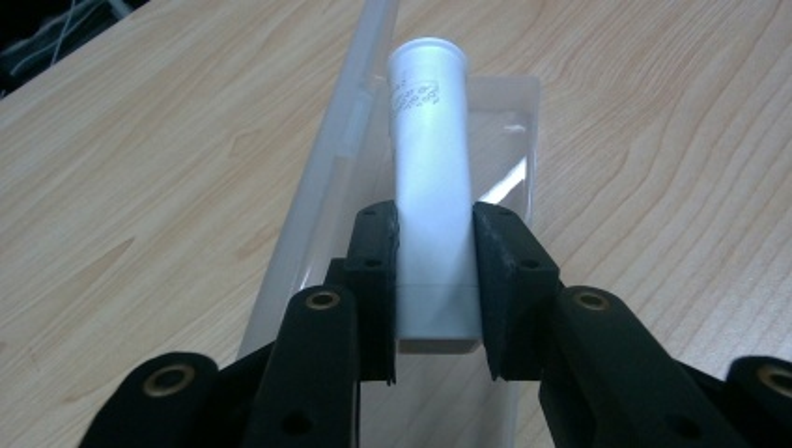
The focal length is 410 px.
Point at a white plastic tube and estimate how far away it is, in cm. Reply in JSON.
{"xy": [438, 314], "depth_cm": 9.1}
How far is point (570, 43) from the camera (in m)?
0.206
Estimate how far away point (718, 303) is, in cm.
13.7
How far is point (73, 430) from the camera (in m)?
0.163
